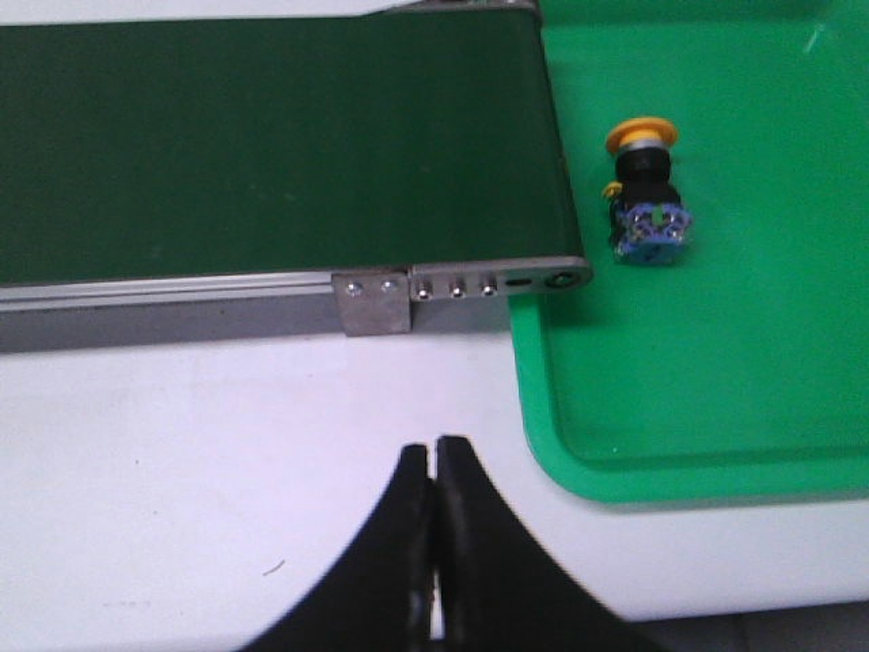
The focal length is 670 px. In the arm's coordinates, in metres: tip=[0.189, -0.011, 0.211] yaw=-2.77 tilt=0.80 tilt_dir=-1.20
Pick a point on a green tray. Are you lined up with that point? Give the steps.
Green tray: pixel (706, 341)
Going straight down, the gripper lands at: (449, 576)
Error right in the picture ≈ 0.137 m
Error up in the picture ≈ 0.112 m
Picture right, in the arm's axes = (cos(yaw), sin(yaw)) = (cos(-2.77), sin(-2.77)) = (-0.932, -0.363)
Picture up, in the arm's axes = (-sin(yaw), cos(yaw)) = (0.363, -0.932)
Move = error right × picture right + error up × picture up = 0.137 × (-0.932, -0.363) + 0.112 × (0.363, -0.932) = (-0.087, -0.154) m
Target = tip + move = (0.189, -0.011) + (-0.087, -0.154) = (0.102, -0.165) m
Length of the move = √((-0.087)² + (-0.154)²) = 0.177 m
Lined up (within 0.02 m)? 0.177 ≥ 0.02, so no
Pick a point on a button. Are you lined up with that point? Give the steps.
Button: pixel (645, 194)
Going straight down, the gripper lands at: (449, 576)
Error right in the picture ≈ 0.106 m
Error up in the picture ≈ 0.180 m
Picture right, in the arm's axes = (cos(yaw), sin(yaw)) = (cos(-2.77), sin(-2.77)) = (-0.932, -0.363)
Picture up, in the arm's axes = (-sin(yaw), cos(yaw)) = (0.363, -0.932)
Move = error right × picture right + error up × picture up = 0.106 × (-0.932, -0.363) + 0.180 × (0.363, -0.932) = (-0.033, -0.206) m
Target = tip + move = (0.189, -0.011) + (-0.033, -0.206) = (0.156, -0.217) m
Length of the move = √((-0.033)² + (-0.206)²) = 0.209 m
Lined up (within 0.02 m)? 0.209 ≥ 0.02, so no
